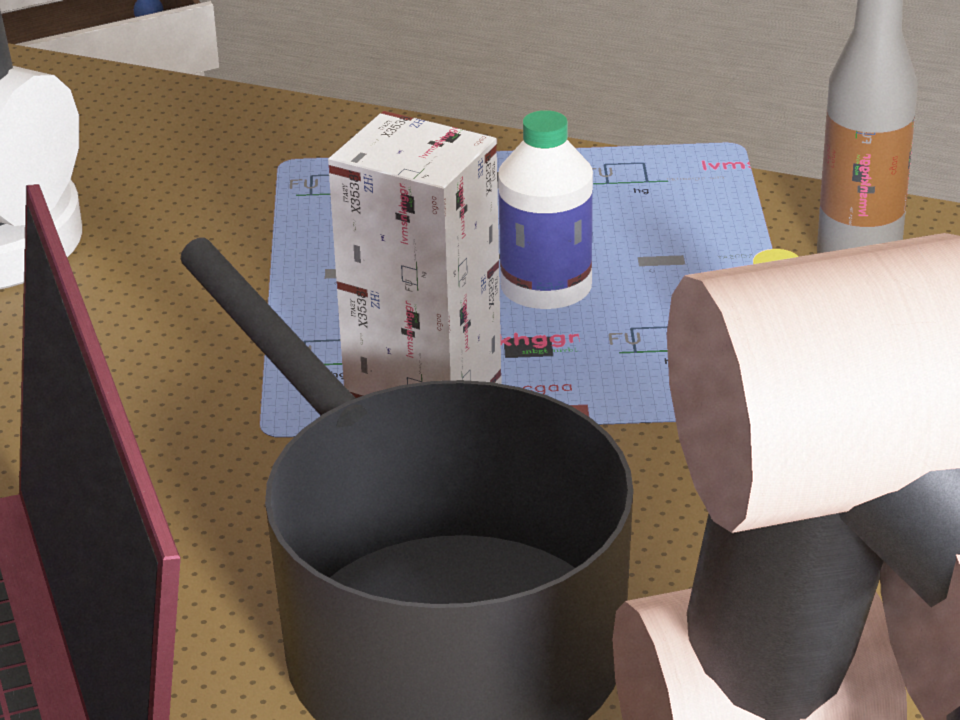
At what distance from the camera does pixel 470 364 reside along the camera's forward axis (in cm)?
143.9

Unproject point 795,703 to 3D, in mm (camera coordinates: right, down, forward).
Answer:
(139, 152, 1018)

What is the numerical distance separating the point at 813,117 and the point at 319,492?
212.3cm

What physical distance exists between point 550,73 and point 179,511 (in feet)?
6.94

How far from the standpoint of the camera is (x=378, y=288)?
1.41 meters

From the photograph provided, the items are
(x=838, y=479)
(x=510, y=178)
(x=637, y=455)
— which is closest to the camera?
(x=838, y=479)

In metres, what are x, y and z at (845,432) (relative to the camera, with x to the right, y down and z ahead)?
(0.135, 0.027, 0.851)

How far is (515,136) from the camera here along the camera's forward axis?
70.92 inches

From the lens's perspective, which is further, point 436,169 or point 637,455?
point 637,455

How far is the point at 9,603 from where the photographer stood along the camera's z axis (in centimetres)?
133.7

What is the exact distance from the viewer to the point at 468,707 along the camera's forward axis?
1214 millimetres

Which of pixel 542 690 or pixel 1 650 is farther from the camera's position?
pixel 1 650

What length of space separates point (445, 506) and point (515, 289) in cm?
26.3

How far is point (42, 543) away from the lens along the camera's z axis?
4.431ft

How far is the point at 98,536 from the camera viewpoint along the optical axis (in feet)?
3.87

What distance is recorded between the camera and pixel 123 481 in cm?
110.6

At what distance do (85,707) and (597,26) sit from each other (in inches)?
96.78
